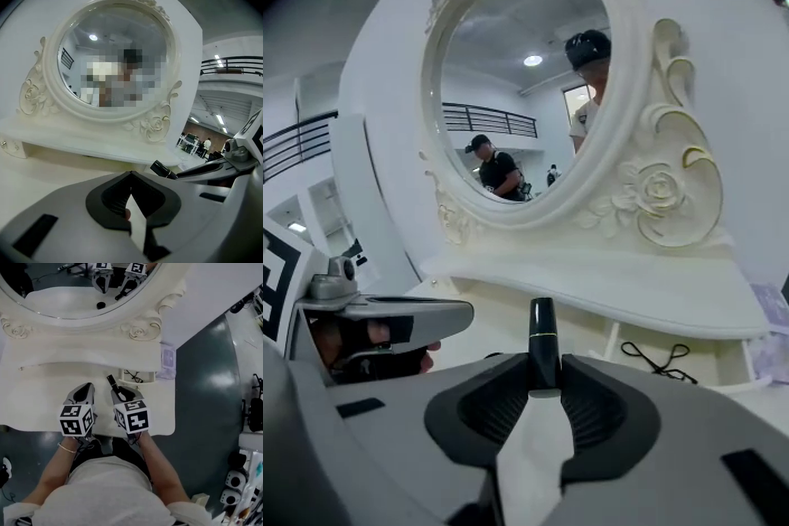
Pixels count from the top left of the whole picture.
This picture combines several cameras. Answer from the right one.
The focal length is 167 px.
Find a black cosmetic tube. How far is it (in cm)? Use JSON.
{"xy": [543, 340], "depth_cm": 11.5}
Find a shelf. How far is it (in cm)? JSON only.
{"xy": [638, 284], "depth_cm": 18.3}
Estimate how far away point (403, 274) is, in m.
0.99
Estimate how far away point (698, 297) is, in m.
0.14
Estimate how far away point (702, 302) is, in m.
0.13
